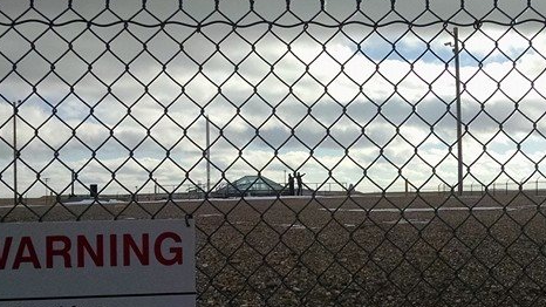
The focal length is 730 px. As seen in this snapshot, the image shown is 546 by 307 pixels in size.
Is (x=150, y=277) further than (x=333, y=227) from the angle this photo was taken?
No

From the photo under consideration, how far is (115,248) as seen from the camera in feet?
9.64

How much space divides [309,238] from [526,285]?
521cm

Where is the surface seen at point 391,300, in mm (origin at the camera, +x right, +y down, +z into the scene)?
(1142, 1412, 6916)

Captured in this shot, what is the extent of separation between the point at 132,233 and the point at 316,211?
19655 mm

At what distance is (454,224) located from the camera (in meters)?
15.7

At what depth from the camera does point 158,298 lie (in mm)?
2941

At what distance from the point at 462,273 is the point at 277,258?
98.6 inches

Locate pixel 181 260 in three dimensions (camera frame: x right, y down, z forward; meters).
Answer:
(-0.37, 0.44, 2.96)

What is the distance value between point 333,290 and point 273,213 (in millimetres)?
14051

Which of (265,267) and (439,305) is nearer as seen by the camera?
(439,305)

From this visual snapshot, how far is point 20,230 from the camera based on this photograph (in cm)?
288

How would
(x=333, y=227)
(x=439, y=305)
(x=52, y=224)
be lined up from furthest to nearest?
(x=333, y=227)
(x=439, y=305)
(x=52, y=224)

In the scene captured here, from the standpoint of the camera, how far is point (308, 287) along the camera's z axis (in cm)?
746

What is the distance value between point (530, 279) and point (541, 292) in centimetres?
62

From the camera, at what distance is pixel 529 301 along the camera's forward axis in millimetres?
6824

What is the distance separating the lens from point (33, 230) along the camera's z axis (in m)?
2.91

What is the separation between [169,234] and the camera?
2.95 metres

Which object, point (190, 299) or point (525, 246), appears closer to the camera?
point (190, 299)

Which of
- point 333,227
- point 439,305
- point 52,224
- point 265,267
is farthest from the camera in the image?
point 333,227

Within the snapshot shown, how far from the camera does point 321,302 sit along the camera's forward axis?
698 centimetres

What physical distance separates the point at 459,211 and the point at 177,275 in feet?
60.3

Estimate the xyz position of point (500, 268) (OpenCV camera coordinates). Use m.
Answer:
(2.63, 1.34, 8.29)
